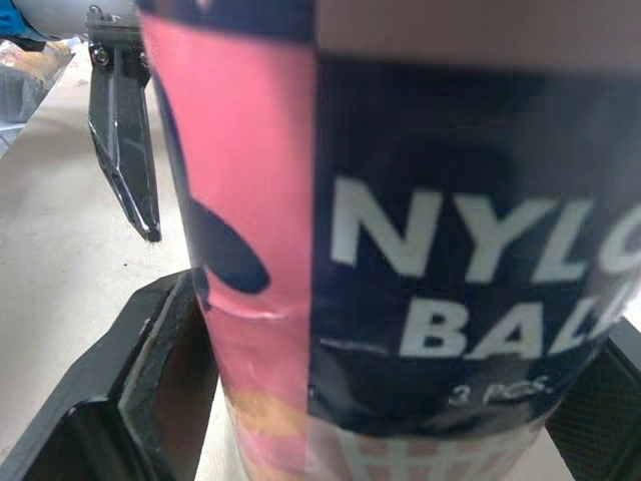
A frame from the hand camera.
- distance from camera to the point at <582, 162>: 4.0 cm.
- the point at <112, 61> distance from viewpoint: 12.9 cm.
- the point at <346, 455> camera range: 5.9 cm.
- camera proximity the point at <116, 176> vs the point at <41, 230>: The point at <116, 176>.
